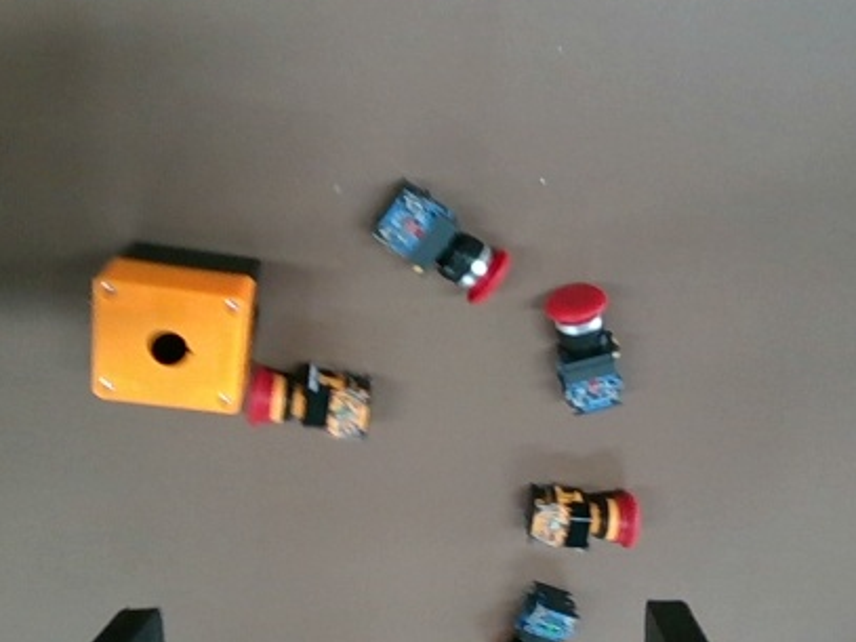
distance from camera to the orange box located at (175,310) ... 43.4 centimeters
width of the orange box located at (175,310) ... 8.3 centimeters
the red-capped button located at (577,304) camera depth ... 49.4 centimeters
